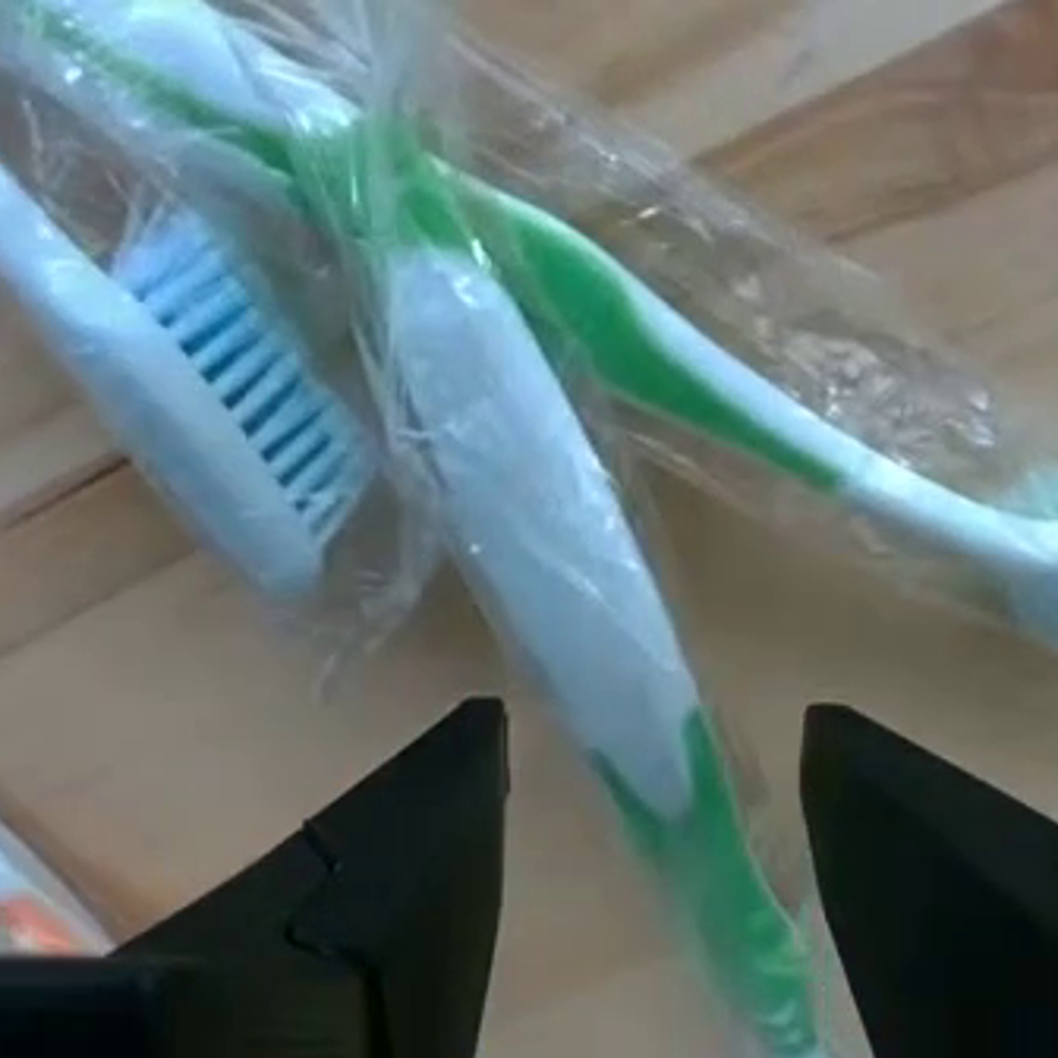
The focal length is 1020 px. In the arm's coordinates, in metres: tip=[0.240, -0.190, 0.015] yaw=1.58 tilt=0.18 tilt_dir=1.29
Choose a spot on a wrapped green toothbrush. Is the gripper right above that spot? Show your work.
Wrapped green toothbrush: pixel (580, 634)
Spot straight below the gripper: (648, 752)
Error right in the picture: about -0.010 m
Error up in the picture: about 0.020 m
Picture right, in the arm's axes = (cos(yaw), sin(yaw)) = (cos(1.58), sin(1.58)) = (-0.009, 1.000)
Picture up, in the arm's axes = (-sin(yaw), cos(yaw)) = (-1.000, -0.009)
Move = error right * picture right + error up * picture up = -0.010 * (-0.009, 1.000) + 0.020 * (-1.000, -0.009) = (-0.020, -0.010) m
Target = tip + move = (0.240, -0.190) + (-0.020, -0.010) = (0.220, -0.200) m
Distance to move = sqrt((-0.020)^2 + (-0.010)^2) = 0.022 m
Lined up (within 0.02 m)? 0.022 >= 0.02, so no
